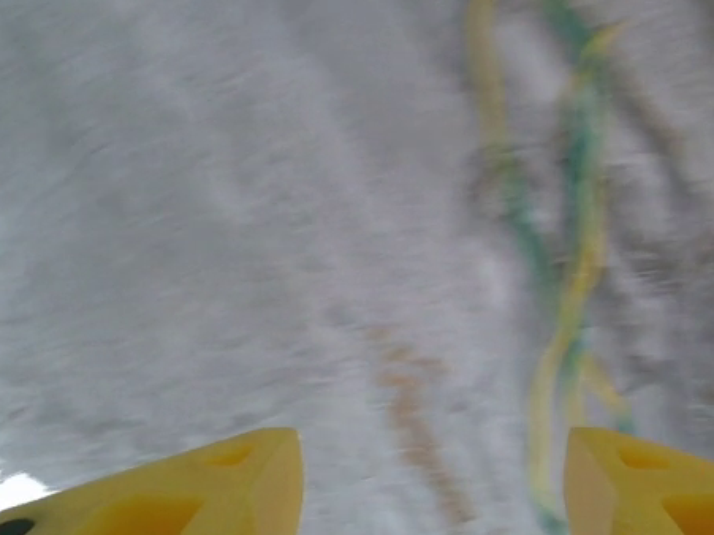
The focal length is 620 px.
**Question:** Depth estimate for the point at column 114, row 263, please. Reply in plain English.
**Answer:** Looking through the camera, the point at column 114, row 263 is about 152 millimeters away.

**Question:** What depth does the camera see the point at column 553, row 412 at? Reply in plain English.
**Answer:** The point at column 553, row 412 has a depth from the camera of 198 millimeters.

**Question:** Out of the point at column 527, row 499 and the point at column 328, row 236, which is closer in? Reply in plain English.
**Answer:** When the point at column 527, row 499 and the point at column 328, row 236 are compared by distance to the camera, the closer is the point at column 328, row 236.

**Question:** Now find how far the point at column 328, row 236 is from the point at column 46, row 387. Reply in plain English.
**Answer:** In the real scene, the point at column 46, row 387 and the point at column 328, row 236 are separated by 74 millimeters, point to point.

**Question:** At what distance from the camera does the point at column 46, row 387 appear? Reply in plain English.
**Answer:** The distance from the camera to the point at column 46, row 387 is 152 millimeters.

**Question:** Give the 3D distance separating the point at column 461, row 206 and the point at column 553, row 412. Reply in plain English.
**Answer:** The actual distance between the point at column 461, row 206 and the point at column 553, row 412 is close to 76 millimeters.

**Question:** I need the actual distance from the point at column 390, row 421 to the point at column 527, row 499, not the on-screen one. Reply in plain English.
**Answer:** Measured point to point, the point at column 390, row 421 and the point at column 527, row 499 are 59 millimeters apart.

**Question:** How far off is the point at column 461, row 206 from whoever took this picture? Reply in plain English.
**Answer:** The camera is separated from the point at column 461, row 206 by 177 millimeters.

